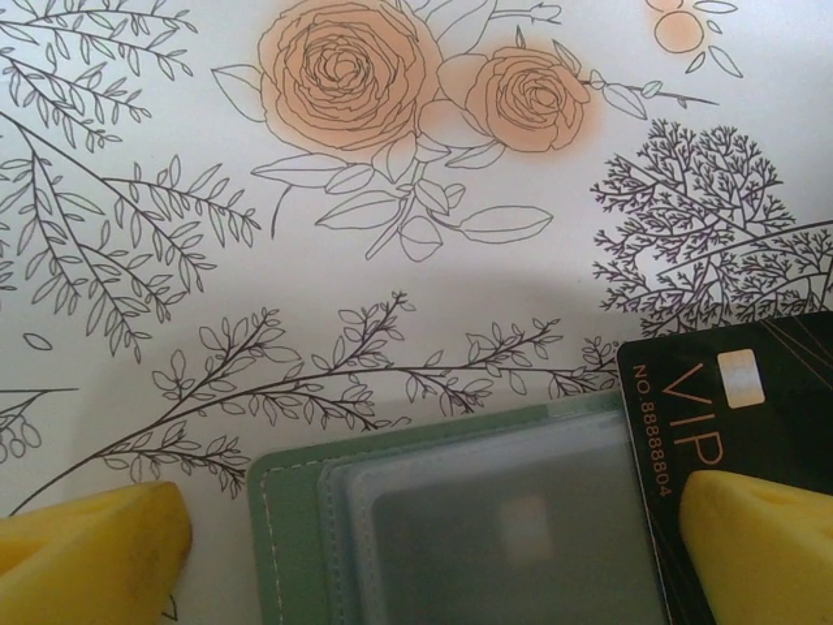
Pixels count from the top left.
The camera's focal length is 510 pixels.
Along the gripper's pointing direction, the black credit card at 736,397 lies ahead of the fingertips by 0.5 in.
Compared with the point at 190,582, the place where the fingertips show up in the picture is higher.
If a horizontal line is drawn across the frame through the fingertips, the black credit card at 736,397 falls above it.
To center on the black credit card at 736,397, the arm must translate right.
